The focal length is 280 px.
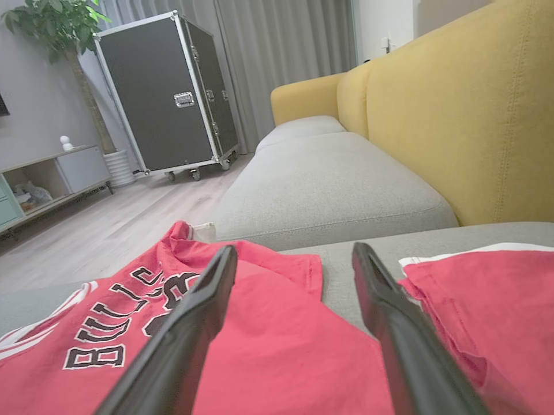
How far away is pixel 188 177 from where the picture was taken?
114.44 inches

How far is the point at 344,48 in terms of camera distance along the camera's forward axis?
319.8 cm

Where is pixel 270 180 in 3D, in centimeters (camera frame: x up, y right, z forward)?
(7.2, -1.8, 78.4)

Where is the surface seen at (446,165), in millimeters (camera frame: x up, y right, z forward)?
(92, 364, 600)

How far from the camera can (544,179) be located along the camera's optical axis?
430 mm

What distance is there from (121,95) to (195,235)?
2.535 meters

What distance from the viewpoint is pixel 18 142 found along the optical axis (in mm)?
2371

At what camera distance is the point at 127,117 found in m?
2.537

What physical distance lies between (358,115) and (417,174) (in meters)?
0.921

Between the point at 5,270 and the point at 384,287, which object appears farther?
the point at 5,270

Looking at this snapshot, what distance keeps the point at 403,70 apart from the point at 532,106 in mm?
519

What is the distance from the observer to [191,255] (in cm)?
38.0

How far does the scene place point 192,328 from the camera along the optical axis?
0.236 ft

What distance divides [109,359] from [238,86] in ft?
11.569

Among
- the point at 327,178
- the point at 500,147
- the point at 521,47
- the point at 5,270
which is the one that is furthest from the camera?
the point at 5,270

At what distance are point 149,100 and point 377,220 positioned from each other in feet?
8.133

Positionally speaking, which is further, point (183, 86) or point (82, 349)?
point (183, 86)

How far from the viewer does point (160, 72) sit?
2390 mm

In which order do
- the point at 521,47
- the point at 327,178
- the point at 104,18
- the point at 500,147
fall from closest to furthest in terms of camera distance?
the point at 521,47, the point at 500,147, the point at 327,178, the point at 104,18

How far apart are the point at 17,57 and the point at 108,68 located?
86.2cm

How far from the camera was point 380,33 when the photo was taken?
2.120 metres

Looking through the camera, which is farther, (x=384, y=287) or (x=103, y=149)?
(x=103, y=149)

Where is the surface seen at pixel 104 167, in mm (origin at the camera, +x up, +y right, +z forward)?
(377, -1634, 2791)
